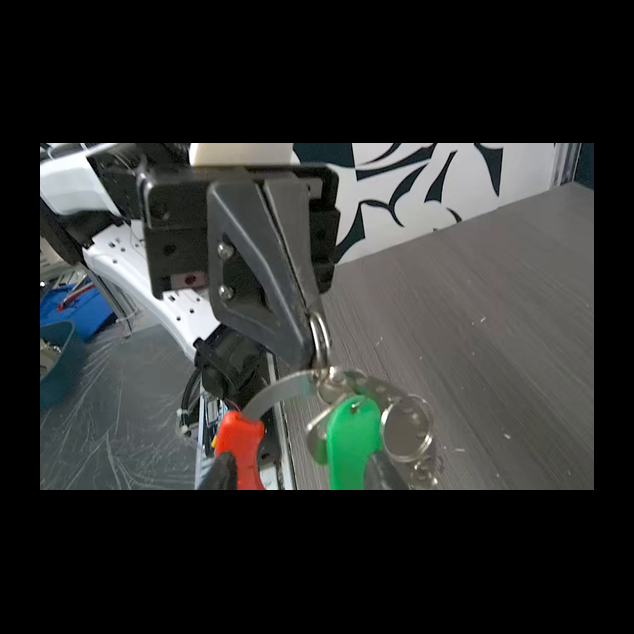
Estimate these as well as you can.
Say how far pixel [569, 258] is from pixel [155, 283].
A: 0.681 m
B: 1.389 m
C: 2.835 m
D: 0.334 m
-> A: 0.681 m
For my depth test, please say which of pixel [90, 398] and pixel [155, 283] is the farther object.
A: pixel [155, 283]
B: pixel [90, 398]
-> B: pixel [90, 398]
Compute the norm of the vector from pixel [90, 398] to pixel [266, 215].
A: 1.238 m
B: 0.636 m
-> B: 0.636 m
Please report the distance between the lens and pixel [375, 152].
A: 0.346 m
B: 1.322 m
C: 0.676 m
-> C: 0.676 m
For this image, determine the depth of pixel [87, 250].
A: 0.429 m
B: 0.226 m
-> A: 0.429 m
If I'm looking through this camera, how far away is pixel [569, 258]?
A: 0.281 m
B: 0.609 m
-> B: 0.609 m
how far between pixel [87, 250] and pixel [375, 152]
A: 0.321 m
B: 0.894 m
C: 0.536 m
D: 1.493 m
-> C: 0.536 m
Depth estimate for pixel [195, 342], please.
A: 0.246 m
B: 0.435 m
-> B: 0.435 m
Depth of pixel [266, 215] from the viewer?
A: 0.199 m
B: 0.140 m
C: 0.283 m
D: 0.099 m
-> B: 0.140 m
